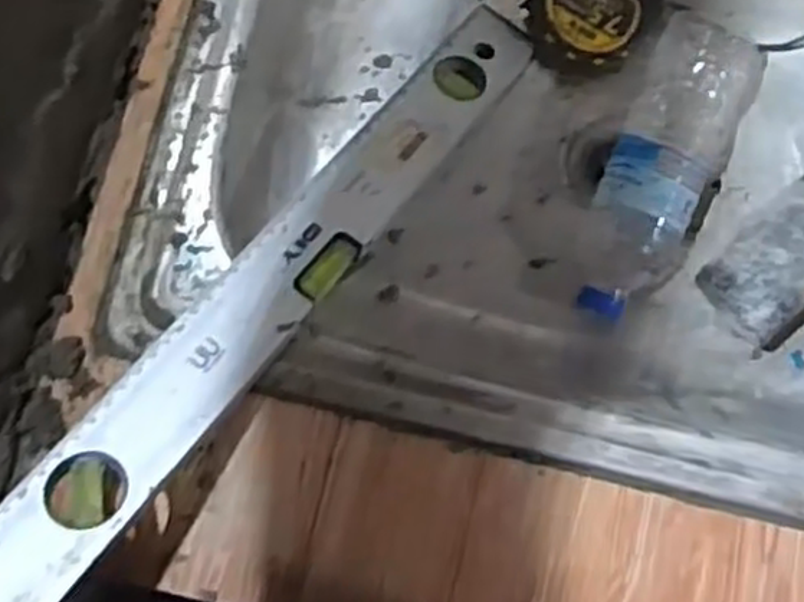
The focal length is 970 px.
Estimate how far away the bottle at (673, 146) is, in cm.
65.8
